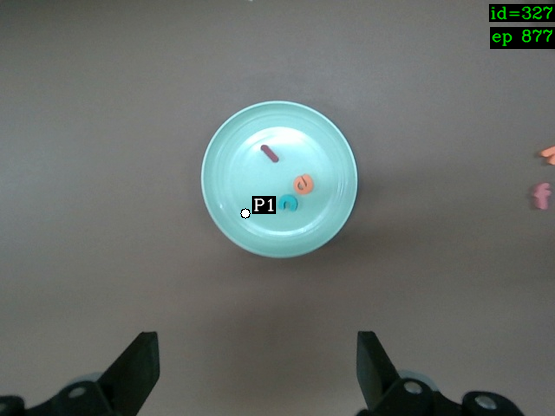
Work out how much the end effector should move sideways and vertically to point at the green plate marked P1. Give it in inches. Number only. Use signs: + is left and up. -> [+1.5, +1.4]
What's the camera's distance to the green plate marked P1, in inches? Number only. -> 17.8
